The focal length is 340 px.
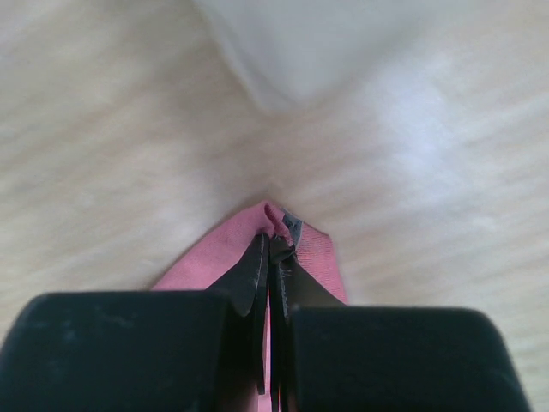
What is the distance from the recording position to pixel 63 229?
160 millimetres

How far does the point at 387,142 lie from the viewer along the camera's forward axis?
0.439ft

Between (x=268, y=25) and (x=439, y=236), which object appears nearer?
(x=268, y=25)

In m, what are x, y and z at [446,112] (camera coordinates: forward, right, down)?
(0.128, 0.065, -0.035)

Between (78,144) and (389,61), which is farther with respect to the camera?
(78,144)

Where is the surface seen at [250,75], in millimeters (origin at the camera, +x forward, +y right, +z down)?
(125, -10, -48)

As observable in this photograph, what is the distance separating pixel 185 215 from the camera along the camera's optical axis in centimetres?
15.3

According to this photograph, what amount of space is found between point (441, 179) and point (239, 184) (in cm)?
8.4

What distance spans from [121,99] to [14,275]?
0.116 metres

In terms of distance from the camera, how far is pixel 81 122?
0.450 feet

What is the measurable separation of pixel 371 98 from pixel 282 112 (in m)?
0.034

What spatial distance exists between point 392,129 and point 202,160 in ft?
0.256

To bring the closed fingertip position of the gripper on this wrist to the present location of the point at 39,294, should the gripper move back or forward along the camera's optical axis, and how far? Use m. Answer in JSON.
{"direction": "forward", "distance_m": 0.034}

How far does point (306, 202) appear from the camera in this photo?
0.482 ft

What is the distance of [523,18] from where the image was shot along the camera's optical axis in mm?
113

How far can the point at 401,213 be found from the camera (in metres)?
0.146

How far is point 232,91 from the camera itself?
0.129 m

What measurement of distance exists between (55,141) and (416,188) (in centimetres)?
15.4

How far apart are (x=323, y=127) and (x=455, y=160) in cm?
5.5

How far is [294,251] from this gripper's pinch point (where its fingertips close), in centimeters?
1.1

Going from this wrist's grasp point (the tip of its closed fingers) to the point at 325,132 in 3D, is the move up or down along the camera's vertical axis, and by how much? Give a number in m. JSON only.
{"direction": "up", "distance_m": 0.047}

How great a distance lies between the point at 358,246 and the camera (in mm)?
155

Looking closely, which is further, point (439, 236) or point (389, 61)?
point (439, 236)

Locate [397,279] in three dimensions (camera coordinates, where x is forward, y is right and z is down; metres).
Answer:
(0.161, 0.059, 0.035)

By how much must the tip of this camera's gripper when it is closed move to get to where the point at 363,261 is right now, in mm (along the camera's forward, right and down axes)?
(8, 44, 8)
